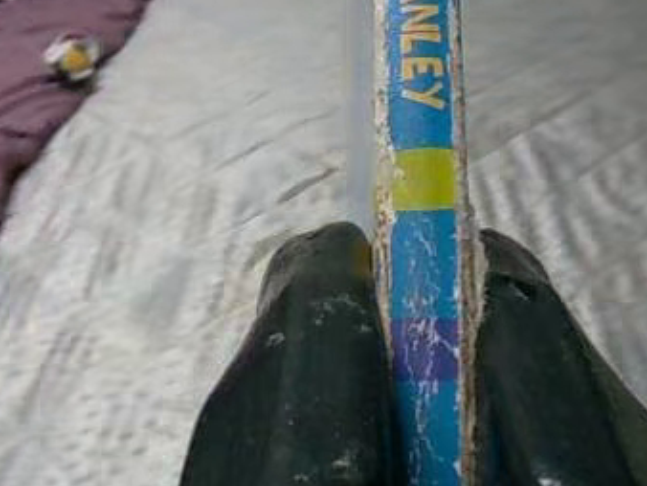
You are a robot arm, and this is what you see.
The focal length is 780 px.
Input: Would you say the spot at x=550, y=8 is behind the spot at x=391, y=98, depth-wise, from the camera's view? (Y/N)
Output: Y
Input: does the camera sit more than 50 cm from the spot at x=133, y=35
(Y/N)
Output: Y
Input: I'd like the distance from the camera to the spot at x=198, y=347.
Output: approx. 59 cm
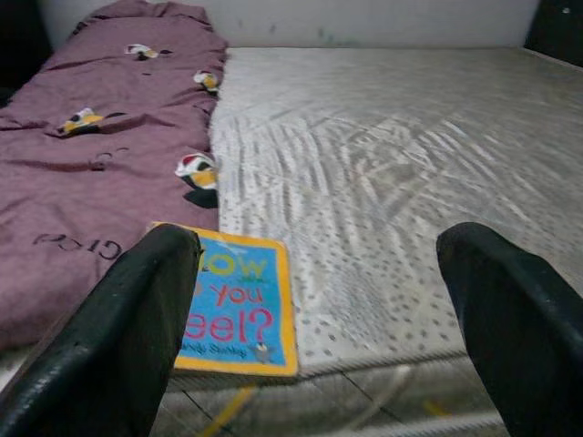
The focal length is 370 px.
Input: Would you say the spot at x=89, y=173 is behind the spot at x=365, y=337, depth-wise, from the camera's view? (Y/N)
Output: Y
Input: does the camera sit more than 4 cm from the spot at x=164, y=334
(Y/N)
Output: Y
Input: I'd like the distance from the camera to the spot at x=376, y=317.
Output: approx. 39 cm
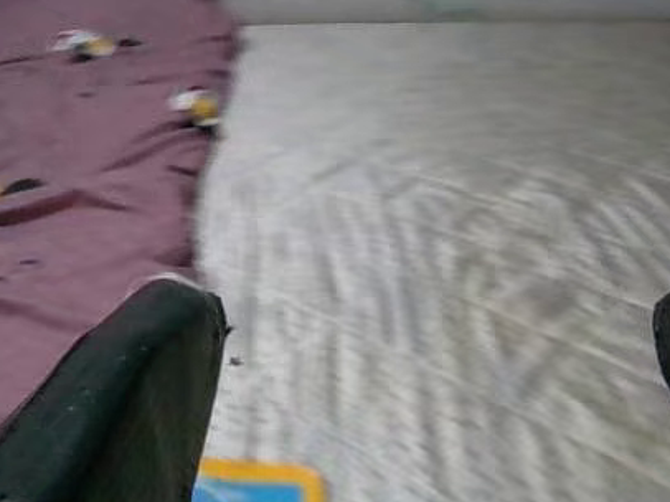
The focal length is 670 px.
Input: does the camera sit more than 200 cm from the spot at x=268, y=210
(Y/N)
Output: N
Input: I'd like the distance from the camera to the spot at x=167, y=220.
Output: approx. 68 cm
